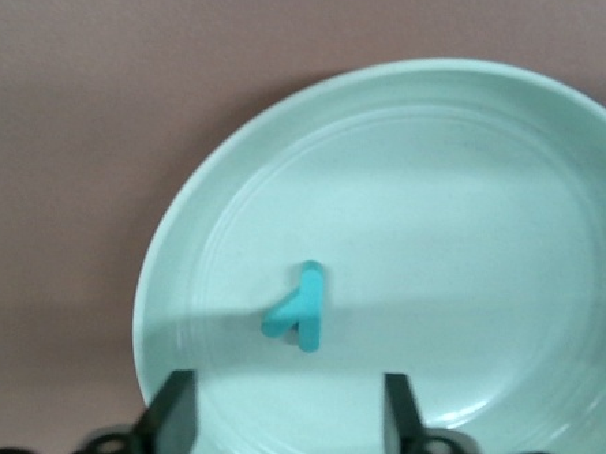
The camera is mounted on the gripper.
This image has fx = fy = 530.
How much is the distance from the green plate at [542, 194] to the spot at [440, 209]? Give it in inches.
Answer:
1.5 in
distance the spot at [254, 145] and the spot at [564, 191]
Give it in inches.
Answer:
4.4 in
Calculate the distance from the spot at [228, 401] to the spot at [184, 359]. Give it in inches.
Answer:
1.1 in
Tell me the distance from the viewpoint to the green plate at [542, 194]. Give it in inches.
Answer:
7.4 in
